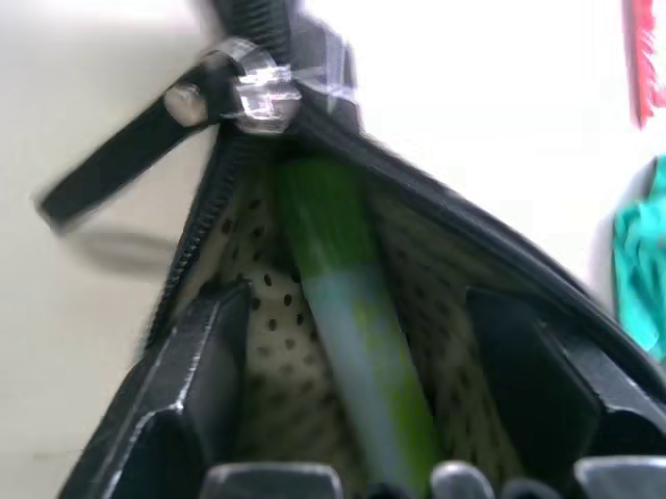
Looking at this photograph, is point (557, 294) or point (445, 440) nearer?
point (557, 294)

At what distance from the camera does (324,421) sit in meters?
0.123

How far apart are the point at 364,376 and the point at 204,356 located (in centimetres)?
6.6

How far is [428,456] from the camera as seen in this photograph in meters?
0.116

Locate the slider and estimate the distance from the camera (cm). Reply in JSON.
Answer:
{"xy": [255, 87], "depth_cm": 7.1}

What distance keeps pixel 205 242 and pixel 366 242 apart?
0.174ft

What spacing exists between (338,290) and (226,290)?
39mm

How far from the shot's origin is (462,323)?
99mm

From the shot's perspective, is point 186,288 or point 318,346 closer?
point 186,288

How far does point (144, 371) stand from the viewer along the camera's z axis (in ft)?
0.199

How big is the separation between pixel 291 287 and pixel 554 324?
70 mm

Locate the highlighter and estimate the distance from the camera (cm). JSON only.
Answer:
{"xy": [354, 344], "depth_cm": 11.9}

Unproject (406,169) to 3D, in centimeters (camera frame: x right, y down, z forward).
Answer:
(1.3, -1.4, 7.0)

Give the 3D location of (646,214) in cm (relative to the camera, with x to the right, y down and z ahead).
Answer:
(22.5, -2.5, 28.6)

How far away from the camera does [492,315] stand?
8.5 cm

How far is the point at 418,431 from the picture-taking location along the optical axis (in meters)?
0.118

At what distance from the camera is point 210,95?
0.072m

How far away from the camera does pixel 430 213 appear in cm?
7.2
